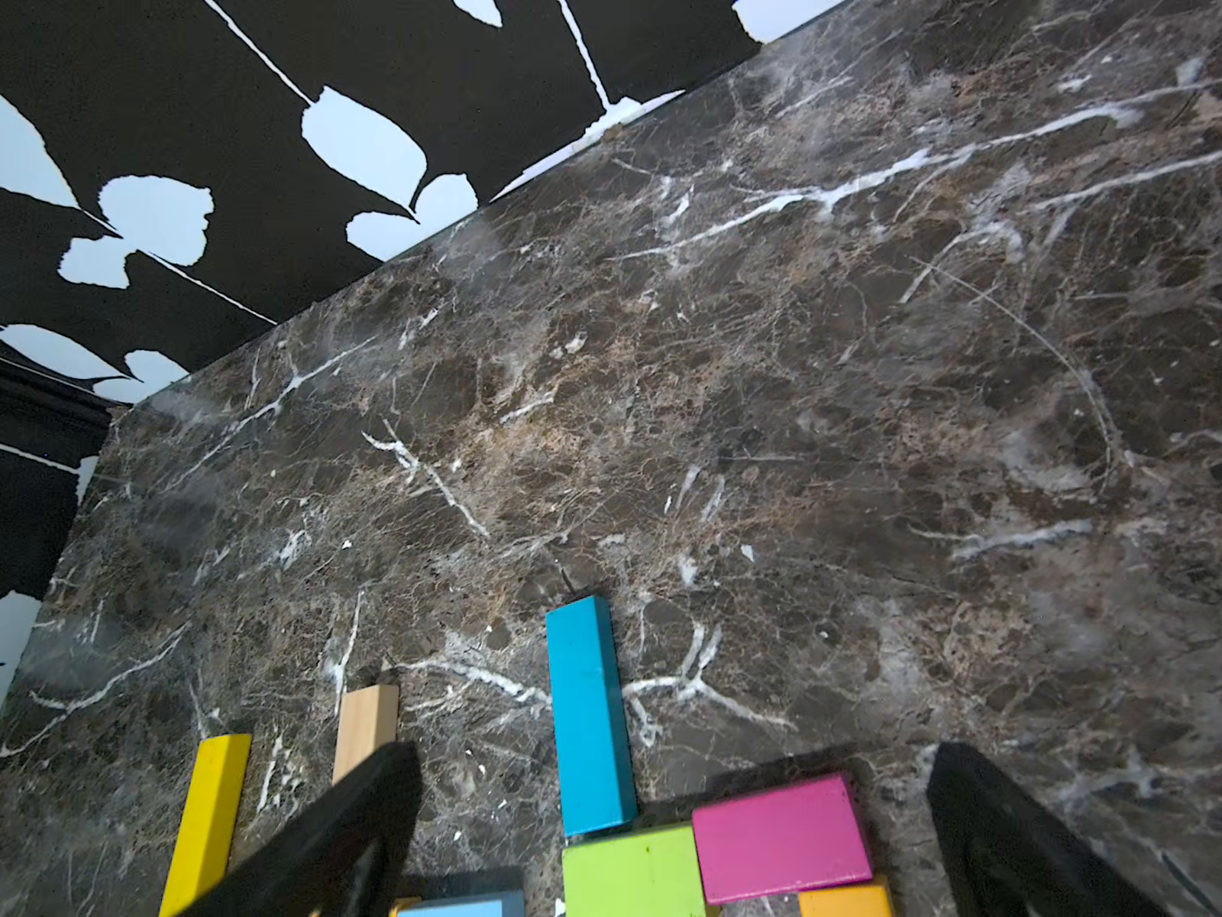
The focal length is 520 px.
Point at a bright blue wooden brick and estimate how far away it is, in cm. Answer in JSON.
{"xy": [594, 759], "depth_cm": 22.2}
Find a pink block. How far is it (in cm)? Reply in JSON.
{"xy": [777, 842], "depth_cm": 18.7}
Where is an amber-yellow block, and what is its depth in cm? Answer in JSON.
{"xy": [207, 826], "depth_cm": 30.5}
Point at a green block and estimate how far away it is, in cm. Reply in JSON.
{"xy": [635, 873], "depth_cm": 20.1}
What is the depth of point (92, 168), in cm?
40.5
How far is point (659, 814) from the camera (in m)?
0.219
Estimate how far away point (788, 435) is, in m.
0.253
